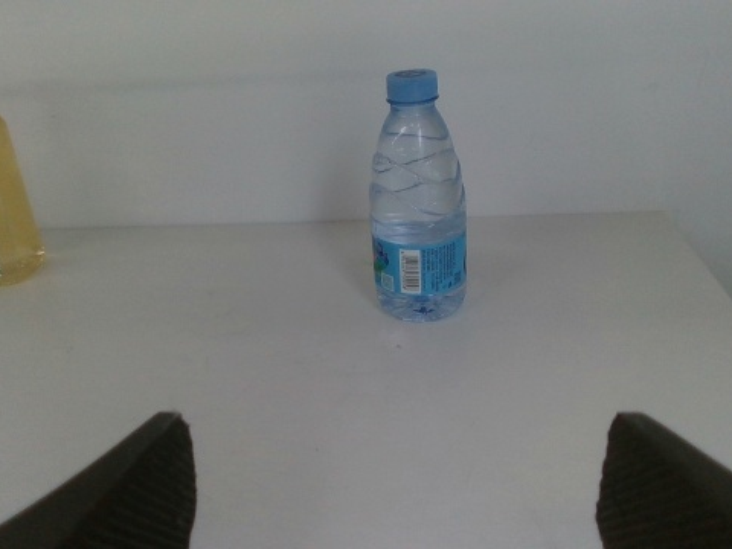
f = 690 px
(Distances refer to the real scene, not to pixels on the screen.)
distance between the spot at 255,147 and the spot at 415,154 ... 0.235 m
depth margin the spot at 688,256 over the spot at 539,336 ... 0.093 m
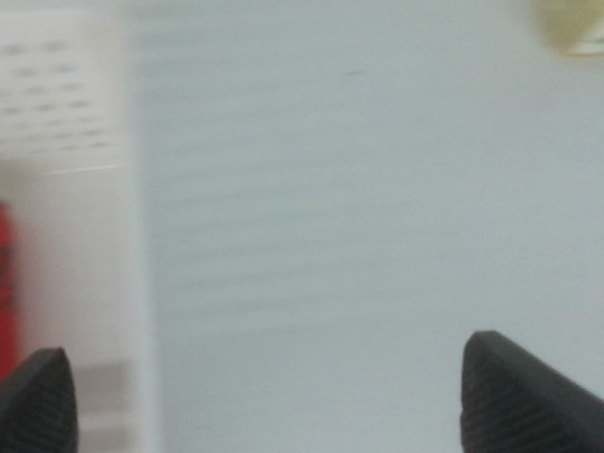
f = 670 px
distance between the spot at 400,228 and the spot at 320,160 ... 0.058 m
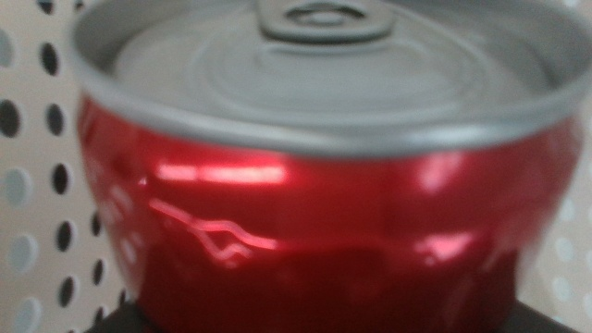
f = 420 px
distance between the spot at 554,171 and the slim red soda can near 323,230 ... 0.101 m
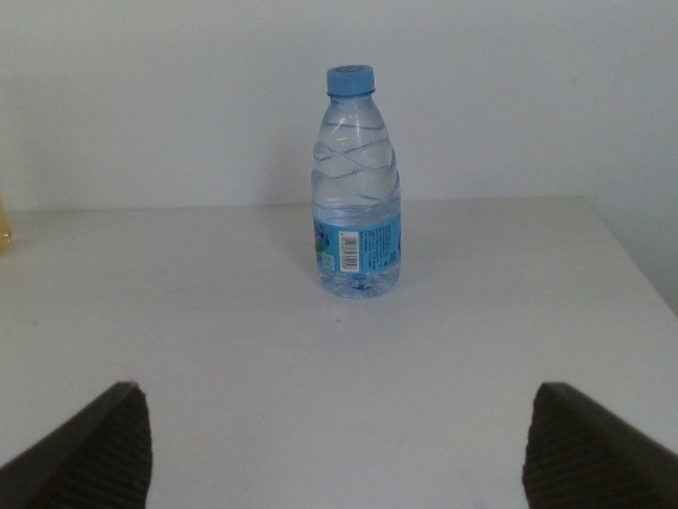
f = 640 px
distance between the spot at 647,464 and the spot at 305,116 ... 0.557 m
